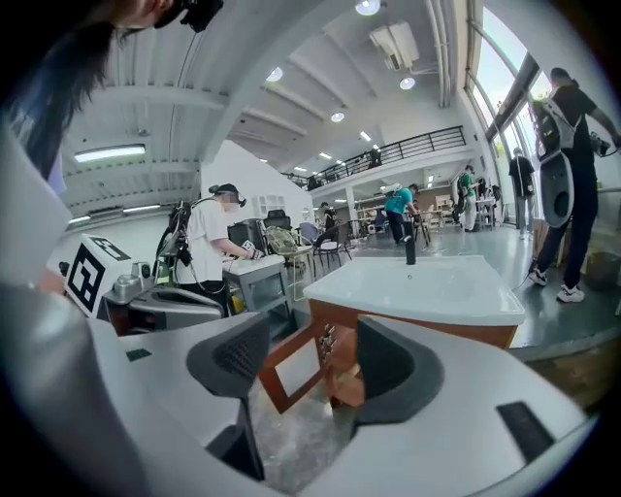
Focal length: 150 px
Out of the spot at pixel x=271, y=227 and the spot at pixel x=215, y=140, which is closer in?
the spot at pixel x=271, y=227
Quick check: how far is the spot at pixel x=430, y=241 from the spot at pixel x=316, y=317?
3.45 m
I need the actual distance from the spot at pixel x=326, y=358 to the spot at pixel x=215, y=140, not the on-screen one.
2.98 m
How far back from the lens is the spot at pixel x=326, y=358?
0.51 m
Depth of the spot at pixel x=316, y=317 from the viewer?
0.49 m
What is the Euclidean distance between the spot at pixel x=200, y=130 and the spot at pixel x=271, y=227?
2.26 m
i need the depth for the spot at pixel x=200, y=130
1.69 m
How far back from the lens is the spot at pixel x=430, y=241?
2.75 m
